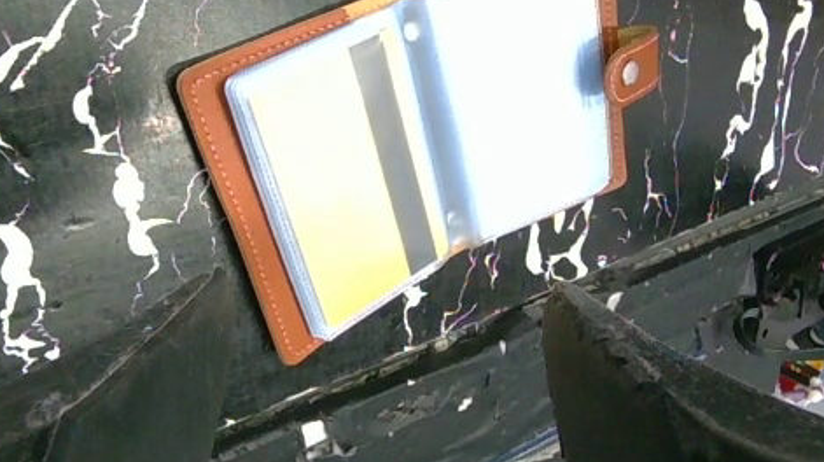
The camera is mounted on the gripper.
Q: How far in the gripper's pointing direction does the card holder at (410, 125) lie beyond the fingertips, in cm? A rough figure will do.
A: 9 cm
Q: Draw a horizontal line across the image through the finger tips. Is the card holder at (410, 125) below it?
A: no
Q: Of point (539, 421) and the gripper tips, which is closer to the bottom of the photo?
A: point (539, 421)
